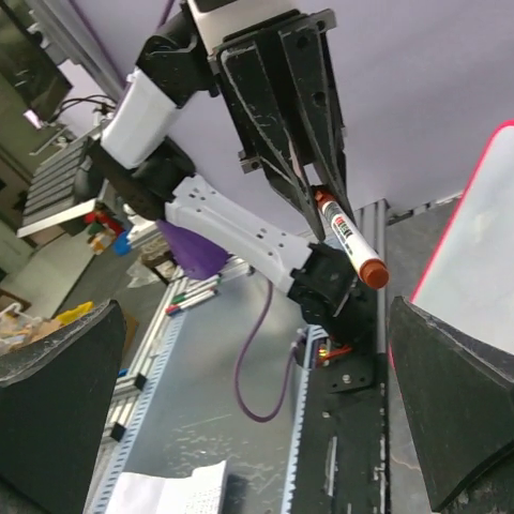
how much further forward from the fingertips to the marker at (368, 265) 29 mm
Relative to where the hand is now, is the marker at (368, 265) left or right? Right
